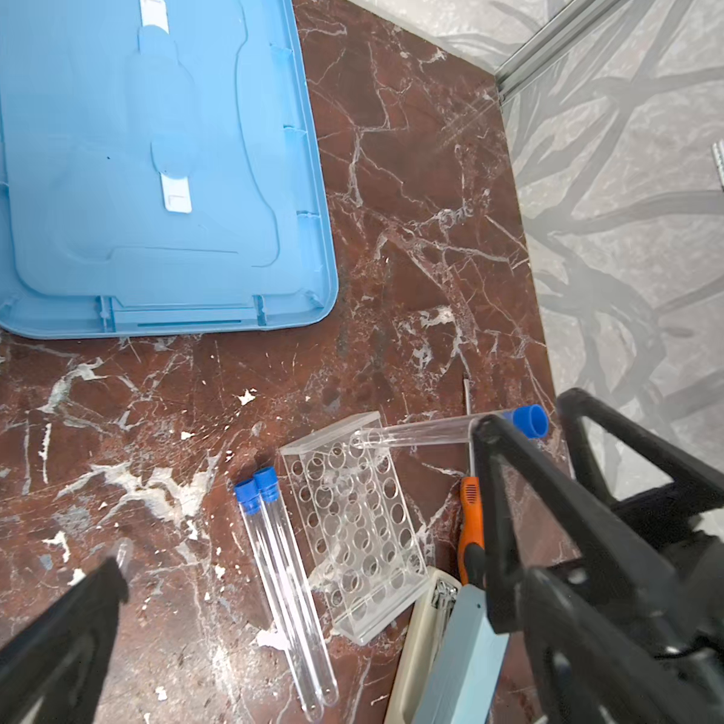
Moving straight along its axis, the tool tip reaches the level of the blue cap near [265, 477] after 162 millimetres.
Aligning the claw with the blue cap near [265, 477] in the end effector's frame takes 34 millimetres left and 111 millimetres down.
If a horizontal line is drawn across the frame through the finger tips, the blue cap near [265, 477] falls above it.
